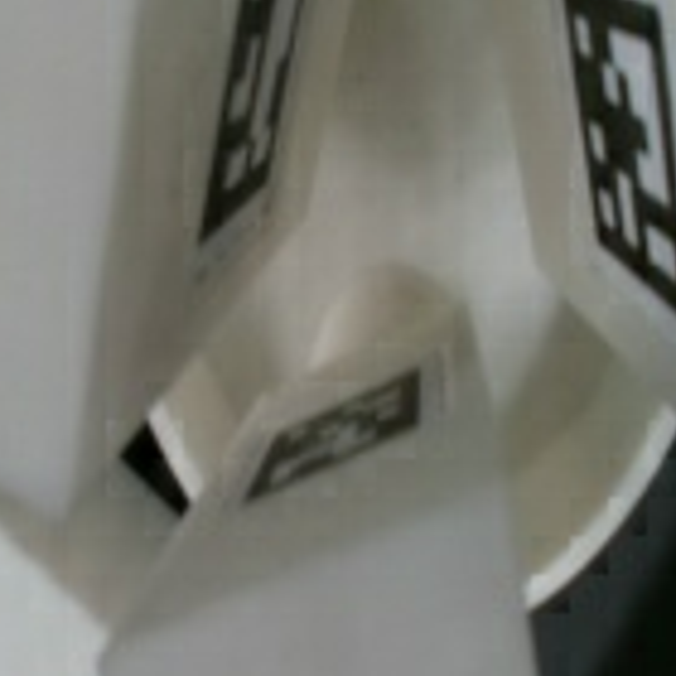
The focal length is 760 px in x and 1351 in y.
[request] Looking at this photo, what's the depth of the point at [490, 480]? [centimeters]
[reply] approximately 6.0 centimetres
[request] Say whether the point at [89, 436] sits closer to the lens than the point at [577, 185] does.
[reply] yes
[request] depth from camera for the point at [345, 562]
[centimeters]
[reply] approximately 6.1 centimetres
